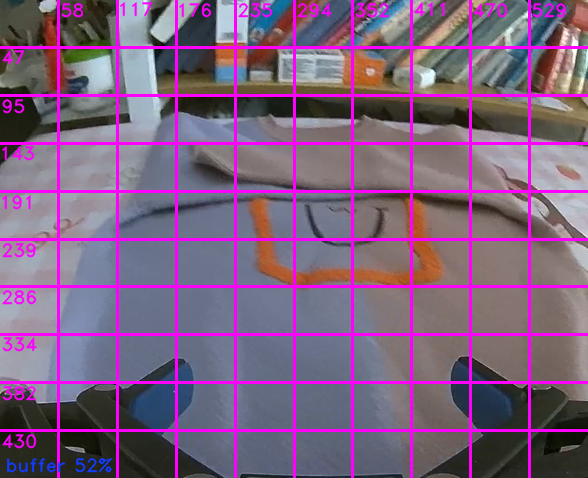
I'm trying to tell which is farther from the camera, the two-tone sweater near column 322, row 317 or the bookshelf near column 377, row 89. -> The bookshelf.
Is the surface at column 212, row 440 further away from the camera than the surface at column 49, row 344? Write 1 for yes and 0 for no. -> 0
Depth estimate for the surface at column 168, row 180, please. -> Approx. 36.0 centimeters.
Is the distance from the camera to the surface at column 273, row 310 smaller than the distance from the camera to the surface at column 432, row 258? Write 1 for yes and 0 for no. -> 1
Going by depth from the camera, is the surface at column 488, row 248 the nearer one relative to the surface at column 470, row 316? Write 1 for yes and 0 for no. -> 0
